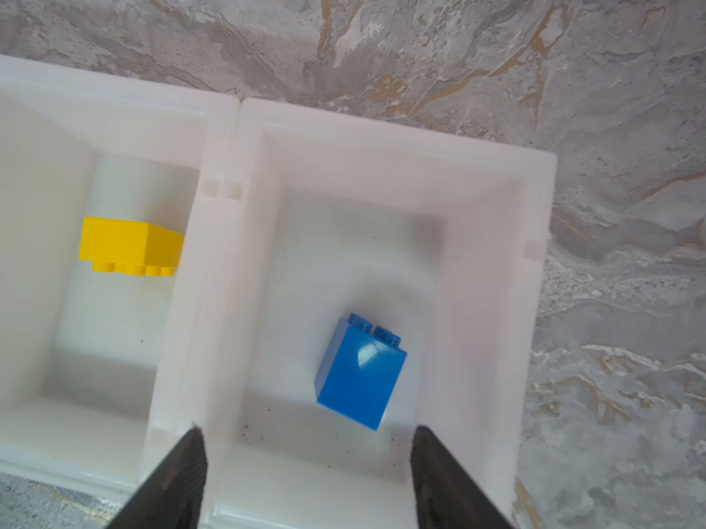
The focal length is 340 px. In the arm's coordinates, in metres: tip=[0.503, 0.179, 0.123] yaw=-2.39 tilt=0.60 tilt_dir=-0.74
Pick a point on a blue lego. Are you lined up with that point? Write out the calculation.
Blue lego: pixel (364, 359)
Going straight down, the gripper lands at: (312, 373)
Error right in the image ~ 0.026 m
Error up in the image ~ 0.012 m
Image right, in the arm's axes = (cos(yaw), sin(yaw)) = (cos(-2.39), sin(-2.39)) = (-0.731, -0.683)
Image up, in the arm's axes = (-sin(yaw), cos(yaw)) = (0.683, -0.731)
Move = error right * image right + error up * image up = 0.026 * (-0.731, -0.683) + 0.012 * (0.683, -0.731) = (-0.011, -0.027) m
Target = tip + move = (0.503, 0.179) + (-0.011, -0.027) = (0.492, 0.152) m
Length of the move = sqrt((-0.011)**2 + (-0.027)**2) = 0.029 m
Lined up (within 0.02 m)? 0.029 >= 0.02, so no
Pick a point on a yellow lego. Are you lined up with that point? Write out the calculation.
Yellow lego: pixel (131, 247)
Going straight down, the gripper lands at: (312, 373)
Error right in the image ~ -0.082 m
Error up in the image ~ 0.062 m
Image right, in the arm's axes = (cos(yaw), sin(yaw)) = (cos(-2.39), sin(-2.39)) = (-0.731, -0.683)
Image up, in the arm's axes = (-sin(yaw), cos(yaw)) = (0.683, -0.731)
Move = error right * image right + error up * image up = -0.082 * (-0.731, -0.683) + 0.062 * (0.683, -0.731) = (0.102, 0.011) m
Target = tip + move = (0.503, 0.179) + (0.102, 0.011) = (0.605, 0.190) m
Length of the move = sqrt(0.102**2 + 0.011**2) = 0.103 m
Lined up (within 0.02 m)? 0.103 >= 0.02, so no
